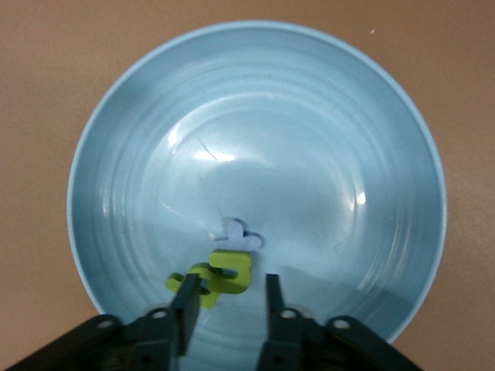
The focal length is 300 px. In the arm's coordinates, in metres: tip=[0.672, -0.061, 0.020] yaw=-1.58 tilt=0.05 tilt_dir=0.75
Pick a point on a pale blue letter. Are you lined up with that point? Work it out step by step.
Pale blue letter: at (238, 234)
Spot straight below the gripper: (232, 294)
Error right in the image ≈ 0.004 m
Error up in the image ≈ 0.034 m
Image right, in the arm's axes = (cos(yaw), sin(yaw)) = (cos(-1.58), sin(-1.58)) = (-0.009, -1.000)
Image up, in the arm's axes = (-sin(yaw), cos(yaw)) = (1.000, -0.009)
Move = error right × image right + error up × image up = 0.004 × (-0.009, -1.000) + 0.034 × (1.000, -0.009) = (0.034, -0.004) m
New position = tip + move = (0.672, -0.061) + (0.034, -0.004) = (0.706, -0.065) m
Distance to move = √(0.034² + (-0.004)²) = 0.034 m
Lined up (within 0.02 m)? 0.034 ≥ 0.02, so no
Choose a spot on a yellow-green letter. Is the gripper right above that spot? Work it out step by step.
Yellow-green letter: at (223, 278)
Spot straight below the gripper: (232, 294)
Error right in the image ≈ -0.005 m
Error up in the image ≈ 0.009 m
Image right, in the arm's axes = (cos(yaw), sin(yaw)) = (cos(-1.58), sin(-1.58)) = (-0.009, -1.000)
Image up, in the arm's axes = (-sin(yaw), cos(yaw)) = (1.000, -0.009)
Move = error right × image right + error up × image up = -0.005 × (-0.009, -1.000) + 0.009 × (1.000, -0.009) = (0.009, 0.005) m
New position = tip + move = (0.672, -0.061) + (0.009, 0.005) = (0.681, -0.056) m
Distance to move = √(0.009² + 0.005²) = 0.010 m
Lined up (within 0.02 m)? 0.010 < 0.02, so yes
